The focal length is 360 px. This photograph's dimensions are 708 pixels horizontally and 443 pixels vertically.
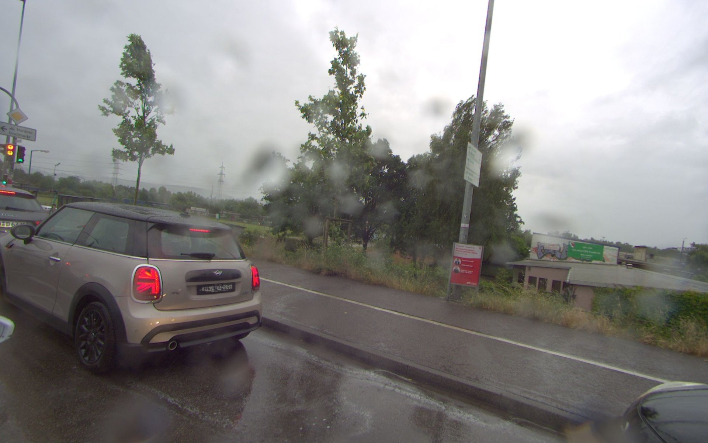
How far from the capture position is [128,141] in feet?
57.6

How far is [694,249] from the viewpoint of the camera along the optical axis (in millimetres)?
72395

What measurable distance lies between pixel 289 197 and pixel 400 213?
13.8 m

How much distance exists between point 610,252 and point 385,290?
5039 centimetres

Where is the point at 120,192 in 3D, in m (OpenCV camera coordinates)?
(-13.64, -2.20, 21.12)

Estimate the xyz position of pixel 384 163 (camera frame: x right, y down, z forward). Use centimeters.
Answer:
(311, -712, 3965)

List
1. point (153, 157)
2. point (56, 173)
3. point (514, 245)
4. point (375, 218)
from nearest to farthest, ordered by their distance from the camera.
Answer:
point (153, 157)
point (56, 173)
point (375, 218)
point (514, 245)

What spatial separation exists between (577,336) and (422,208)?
3182cm

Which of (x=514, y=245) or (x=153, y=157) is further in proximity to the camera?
(x=514, y=245)

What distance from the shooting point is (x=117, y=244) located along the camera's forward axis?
11.7 ft

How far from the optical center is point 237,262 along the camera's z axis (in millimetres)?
3974

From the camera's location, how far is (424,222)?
3574cm

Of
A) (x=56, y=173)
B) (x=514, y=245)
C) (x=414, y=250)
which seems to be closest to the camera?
(x=56, y=173)

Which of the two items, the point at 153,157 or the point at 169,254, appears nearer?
the point at 169,254

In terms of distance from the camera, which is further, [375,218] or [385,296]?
[375,218]

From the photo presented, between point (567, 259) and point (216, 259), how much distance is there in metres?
55.1

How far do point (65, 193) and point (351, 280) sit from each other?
19.2 metres

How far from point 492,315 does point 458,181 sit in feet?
94.4

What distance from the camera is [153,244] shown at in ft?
10.9

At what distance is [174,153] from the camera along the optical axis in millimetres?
16945

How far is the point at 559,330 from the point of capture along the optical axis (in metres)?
6.49

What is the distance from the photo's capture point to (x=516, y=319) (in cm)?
705

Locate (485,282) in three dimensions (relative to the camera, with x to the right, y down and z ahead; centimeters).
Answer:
(342, 130, 957)
